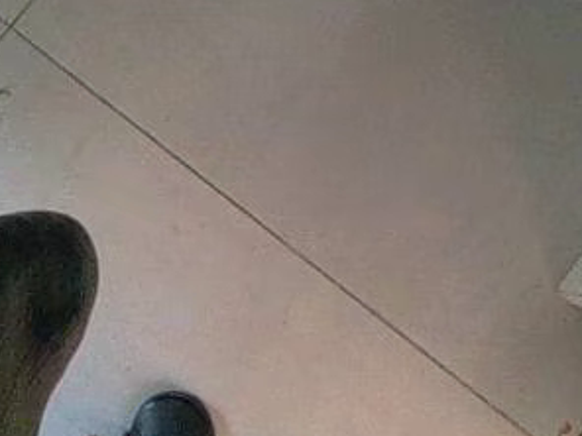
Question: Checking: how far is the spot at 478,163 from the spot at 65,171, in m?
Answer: Approximately 0.332 m.

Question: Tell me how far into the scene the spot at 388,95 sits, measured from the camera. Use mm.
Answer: The depth is 644 mm.

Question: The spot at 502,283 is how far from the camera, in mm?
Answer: The camera is 642 mm from the spot at 502,283.

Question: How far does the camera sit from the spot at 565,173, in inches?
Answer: Its depth is about 25.3 in.

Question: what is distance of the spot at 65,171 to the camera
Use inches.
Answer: About 25.1 in from the camera.

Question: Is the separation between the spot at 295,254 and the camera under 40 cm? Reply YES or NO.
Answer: NO.

